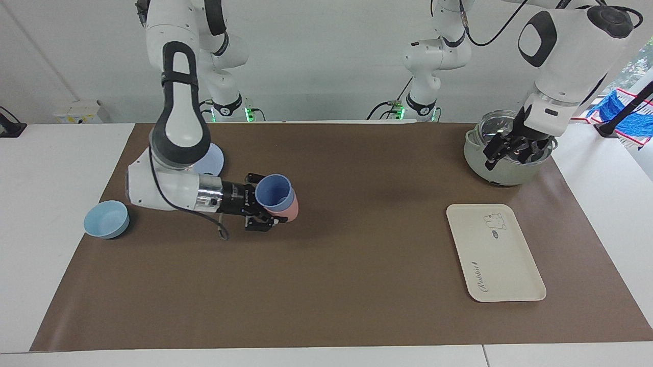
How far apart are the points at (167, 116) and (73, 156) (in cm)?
82.5
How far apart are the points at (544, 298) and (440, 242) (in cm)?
30.0
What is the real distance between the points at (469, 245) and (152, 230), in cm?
96.5
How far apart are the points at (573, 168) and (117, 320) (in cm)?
153.5
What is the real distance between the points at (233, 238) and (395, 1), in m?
1.310
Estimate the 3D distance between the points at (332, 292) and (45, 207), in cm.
94.7
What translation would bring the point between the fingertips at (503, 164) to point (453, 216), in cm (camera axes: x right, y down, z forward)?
-1.8, 15.2, 25.1
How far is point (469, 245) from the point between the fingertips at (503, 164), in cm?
30.5
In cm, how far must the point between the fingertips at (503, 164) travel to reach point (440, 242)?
31.6
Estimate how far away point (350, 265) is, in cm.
90.7
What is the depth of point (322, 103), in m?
1.957
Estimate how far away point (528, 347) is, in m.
0.790
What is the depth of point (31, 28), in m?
1.496
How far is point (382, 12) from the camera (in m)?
1.521
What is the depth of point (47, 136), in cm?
117.1
